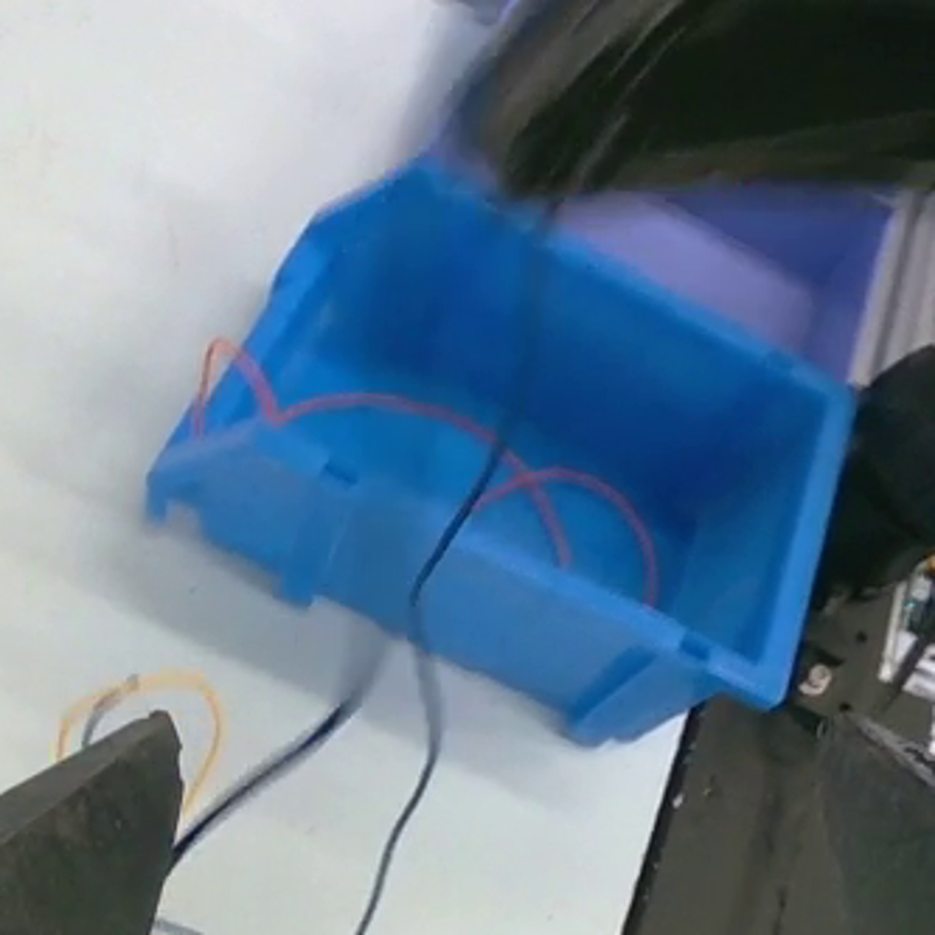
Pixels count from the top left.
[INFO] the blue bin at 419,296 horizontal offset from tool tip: Left: 35 mm
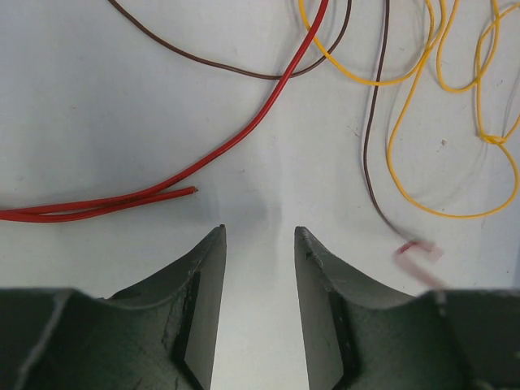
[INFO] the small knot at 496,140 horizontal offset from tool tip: Right: 165 mm
